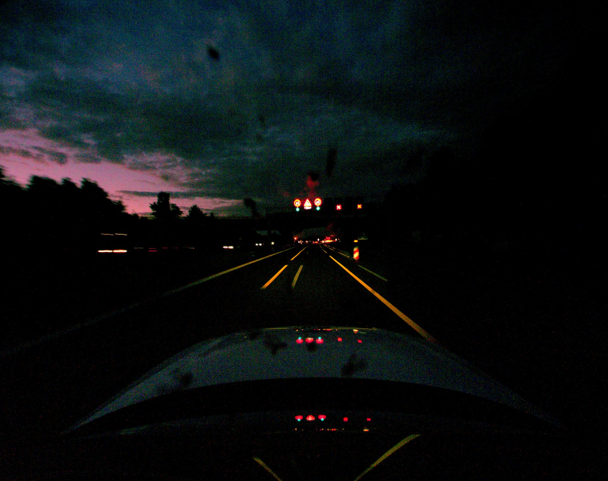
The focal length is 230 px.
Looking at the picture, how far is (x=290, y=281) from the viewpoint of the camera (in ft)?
28.0

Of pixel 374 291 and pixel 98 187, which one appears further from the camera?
pixel 98 187

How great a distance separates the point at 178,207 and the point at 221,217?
74.0 feet

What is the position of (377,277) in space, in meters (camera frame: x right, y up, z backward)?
(2.77, -1.53, -9.08)

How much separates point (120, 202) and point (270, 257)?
136 feet

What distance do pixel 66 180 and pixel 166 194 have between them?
3068 centimetres

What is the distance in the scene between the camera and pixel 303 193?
130 feet

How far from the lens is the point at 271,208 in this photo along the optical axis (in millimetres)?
40408

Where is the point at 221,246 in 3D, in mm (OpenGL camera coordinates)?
(-26717, -2129, -70101)

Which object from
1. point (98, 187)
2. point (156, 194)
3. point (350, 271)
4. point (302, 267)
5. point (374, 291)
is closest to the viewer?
point (374, 291)

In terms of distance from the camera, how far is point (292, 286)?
25.2 ft

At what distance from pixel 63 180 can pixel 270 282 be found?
53113mm

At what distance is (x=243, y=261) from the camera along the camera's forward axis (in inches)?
684

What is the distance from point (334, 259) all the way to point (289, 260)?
144 inches

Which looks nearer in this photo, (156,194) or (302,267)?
(302,267)

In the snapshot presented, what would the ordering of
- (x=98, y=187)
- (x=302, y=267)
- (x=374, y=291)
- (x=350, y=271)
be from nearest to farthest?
(x=374, y=291), (x=350, y=271), (x=302, y=267), (x=98, y=187)

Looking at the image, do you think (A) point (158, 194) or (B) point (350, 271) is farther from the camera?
(A) point (158, 194)

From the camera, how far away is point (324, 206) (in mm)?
39581

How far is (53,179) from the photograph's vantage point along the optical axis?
35941 mm

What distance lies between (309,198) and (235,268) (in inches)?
1123

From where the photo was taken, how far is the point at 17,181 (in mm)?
30543

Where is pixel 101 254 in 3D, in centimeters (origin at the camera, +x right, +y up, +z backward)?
(-2878, -218, -3163)

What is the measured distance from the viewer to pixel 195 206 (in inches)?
3025
